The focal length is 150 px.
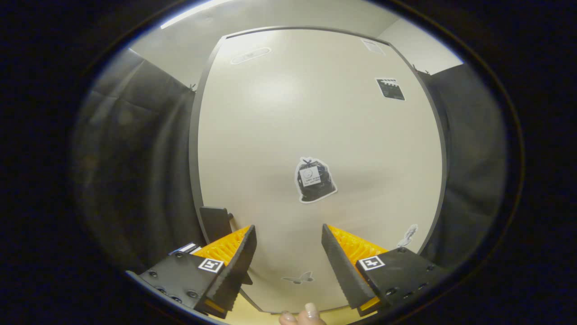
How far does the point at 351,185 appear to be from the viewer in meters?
0.18

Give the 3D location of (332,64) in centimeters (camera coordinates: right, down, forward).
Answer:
(7.0, -20.4, 18.4)

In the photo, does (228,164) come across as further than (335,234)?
Yes

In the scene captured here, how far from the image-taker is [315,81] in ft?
0.62

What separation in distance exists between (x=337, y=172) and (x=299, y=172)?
5.0 cm

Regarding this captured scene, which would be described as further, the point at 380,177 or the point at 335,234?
the point at 380,177

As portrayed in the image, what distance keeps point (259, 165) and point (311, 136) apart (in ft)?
0.27

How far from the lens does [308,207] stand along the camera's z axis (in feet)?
0.61

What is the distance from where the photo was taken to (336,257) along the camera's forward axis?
3.70 inches

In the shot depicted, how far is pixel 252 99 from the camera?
0.20 m

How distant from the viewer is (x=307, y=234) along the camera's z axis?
0.614 feet

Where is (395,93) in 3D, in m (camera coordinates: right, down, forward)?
(0.174, -0.145, 0.172)

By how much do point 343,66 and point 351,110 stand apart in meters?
0.11

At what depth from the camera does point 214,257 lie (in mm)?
75

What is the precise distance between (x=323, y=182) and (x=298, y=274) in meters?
0.19

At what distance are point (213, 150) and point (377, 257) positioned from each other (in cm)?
24.7

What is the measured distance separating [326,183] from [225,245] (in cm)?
14.2

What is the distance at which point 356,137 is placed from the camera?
0.18 meters

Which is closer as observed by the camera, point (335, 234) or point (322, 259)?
point (335, 234)

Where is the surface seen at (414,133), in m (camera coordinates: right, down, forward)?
(0.196, -0.063, 0.169)

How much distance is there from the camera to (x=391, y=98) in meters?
0.17
